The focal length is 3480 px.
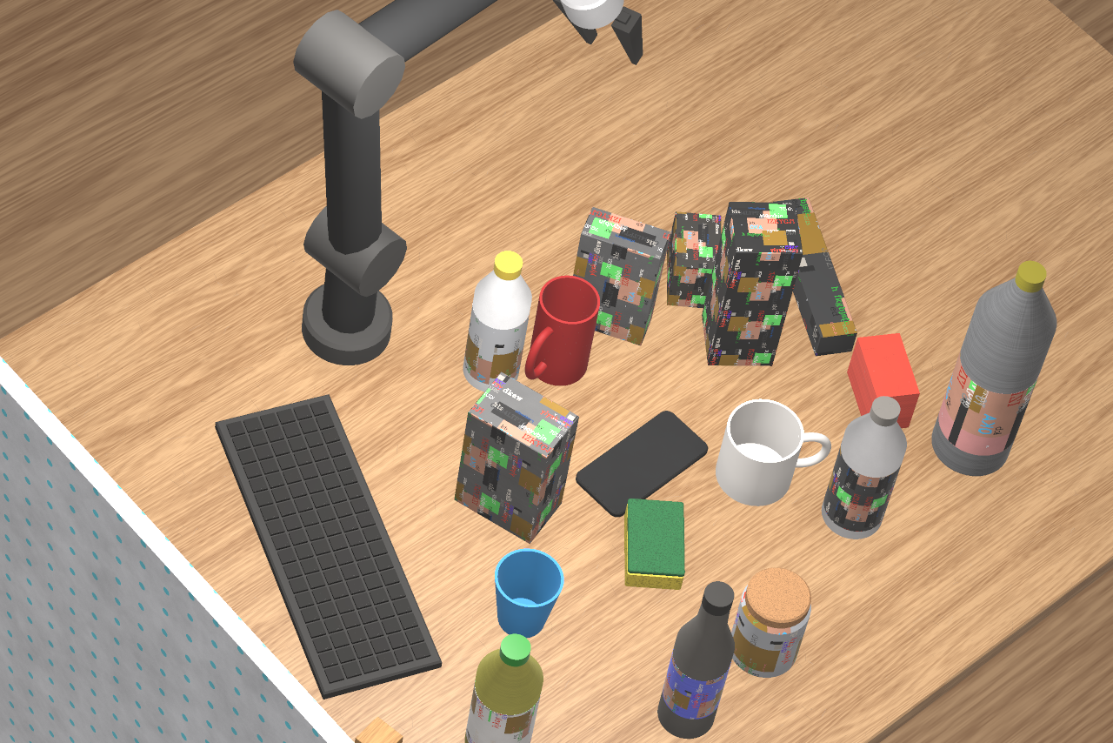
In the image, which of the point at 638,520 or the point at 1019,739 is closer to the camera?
the point at 638,520

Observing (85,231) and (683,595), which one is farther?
(85,231)

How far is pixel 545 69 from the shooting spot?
4.12 metres

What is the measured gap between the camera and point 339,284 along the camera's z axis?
12.303 feet

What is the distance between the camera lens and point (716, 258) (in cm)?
383.6

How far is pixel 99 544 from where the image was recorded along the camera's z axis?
11.435ft

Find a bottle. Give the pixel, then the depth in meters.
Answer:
(865, 471), 3.670 meters

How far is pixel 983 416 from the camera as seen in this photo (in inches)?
147.66

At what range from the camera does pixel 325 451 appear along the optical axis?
374.0 centimetres

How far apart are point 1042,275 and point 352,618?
801 mm

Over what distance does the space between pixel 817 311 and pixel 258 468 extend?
66.2cm

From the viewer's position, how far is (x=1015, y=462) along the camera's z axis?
12.652ft

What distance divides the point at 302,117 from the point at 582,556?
1303 mm

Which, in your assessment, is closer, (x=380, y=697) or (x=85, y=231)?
(x=380, y=697)

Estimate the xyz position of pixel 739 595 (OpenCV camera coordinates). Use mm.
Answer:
(195, 239, 3710)

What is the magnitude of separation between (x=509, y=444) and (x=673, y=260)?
1.303 ft

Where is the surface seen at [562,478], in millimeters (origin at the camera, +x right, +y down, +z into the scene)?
(6, 113, 3696)

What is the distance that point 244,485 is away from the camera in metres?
3.71
